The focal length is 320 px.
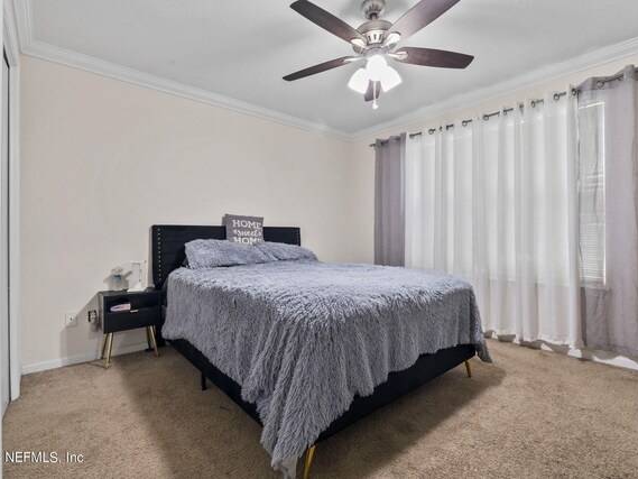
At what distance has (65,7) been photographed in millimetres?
1999

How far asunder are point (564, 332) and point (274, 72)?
337 centimetres

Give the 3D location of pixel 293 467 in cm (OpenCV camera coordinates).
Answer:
(-10, 87, 121)

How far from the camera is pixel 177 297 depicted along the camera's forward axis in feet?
8.00

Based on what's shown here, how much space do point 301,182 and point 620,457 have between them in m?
3.53

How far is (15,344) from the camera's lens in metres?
2.05

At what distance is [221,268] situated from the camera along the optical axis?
272 centimetres

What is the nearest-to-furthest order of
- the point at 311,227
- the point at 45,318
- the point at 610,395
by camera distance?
the point at 610,395 < the point at 45,318 < the point at 311,227

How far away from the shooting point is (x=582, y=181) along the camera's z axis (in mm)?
2584

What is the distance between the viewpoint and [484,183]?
316cm

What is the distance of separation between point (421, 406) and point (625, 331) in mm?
1772

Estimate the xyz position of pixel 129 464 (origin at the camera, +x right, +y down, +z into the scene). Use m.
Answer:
(-0.85, 1.01, 1.41)

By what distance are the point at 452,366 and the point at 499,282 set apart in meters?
1.33

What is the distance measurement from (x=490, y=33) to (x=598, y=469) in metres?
2.64

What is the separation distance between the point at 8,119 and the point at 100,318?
1.53 metres

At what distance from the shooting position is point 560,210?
2.72 metres

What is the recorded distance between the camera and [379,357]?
60.3 inches

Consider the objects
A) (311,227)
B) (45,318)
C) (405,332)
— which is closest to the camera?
(405,332)

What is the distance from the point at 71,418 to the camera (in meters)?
1.77

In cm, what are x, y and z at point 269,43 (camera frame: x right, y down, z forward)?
(-37, -147, 237)

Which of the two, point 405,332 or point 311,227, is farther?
point 311,227

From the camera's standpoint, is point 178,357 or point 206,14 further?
point 178,357

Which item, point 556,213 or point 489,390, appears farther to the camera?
point 556,213
